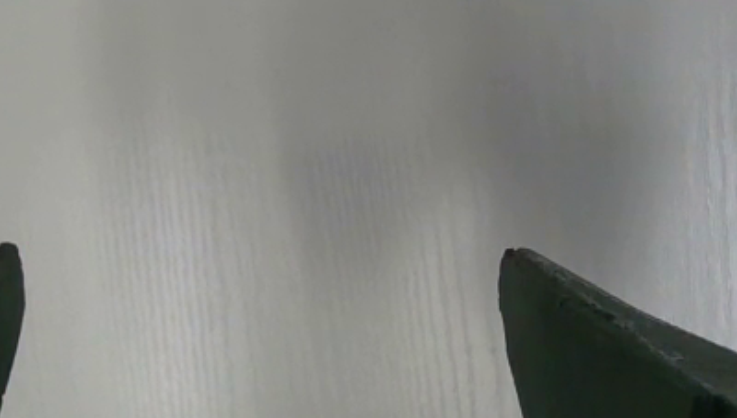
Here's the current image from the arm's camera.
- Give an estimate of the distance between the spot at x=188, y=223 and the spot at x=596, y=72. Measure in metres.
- 0.123 m
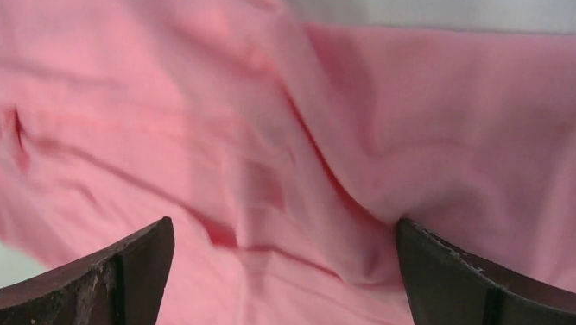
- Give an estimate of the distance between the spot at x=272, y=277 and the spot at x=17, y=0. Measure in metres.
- 0.213 m
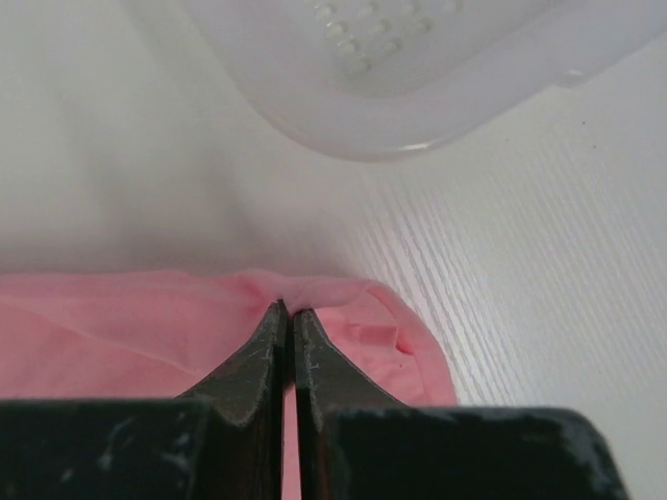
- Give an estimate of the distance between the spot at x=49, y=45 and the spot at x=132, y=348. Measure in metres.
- 0.145 m
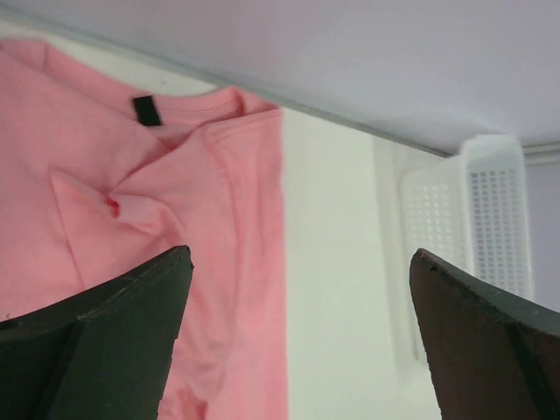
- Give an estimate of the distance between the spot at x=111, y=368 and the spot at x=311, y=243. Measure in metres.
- 0.312 m
